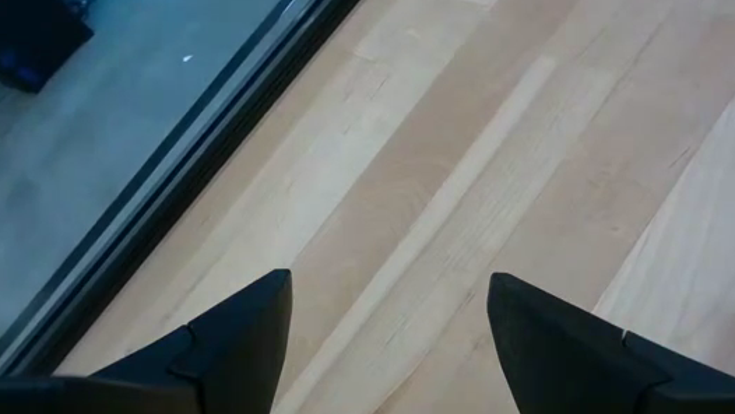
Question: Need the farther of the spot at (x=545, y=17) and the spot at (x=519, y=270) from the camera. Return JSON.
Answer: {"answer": "spot at (x=545, y=17)"}

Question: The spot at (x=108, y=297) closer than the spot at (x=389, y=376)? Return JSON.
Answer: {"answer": false}

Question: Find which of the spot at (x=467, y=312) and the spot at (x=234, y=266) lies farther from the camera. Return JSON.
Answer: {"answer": "spot at (x=234, y=266)"}

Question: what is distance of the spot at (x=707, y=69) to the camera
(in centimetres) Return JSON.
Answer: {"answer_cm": 23.1}

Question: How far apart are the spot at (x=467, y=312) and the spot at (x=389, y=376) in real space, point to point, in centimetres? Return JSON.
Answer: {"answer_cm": 4.9}

